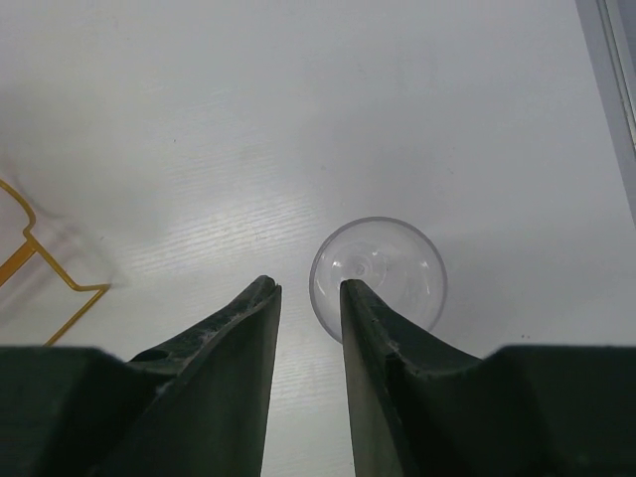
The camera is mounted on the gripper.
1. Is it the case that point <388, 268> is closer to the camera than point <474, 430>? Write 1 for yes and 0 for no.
0
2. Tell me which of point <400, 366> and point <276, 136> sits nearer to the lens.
point <400, 366>
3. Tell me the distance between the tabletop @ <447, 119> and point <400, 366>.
34.0 cm
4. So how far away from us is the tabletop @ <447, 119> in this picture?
36.1 cm
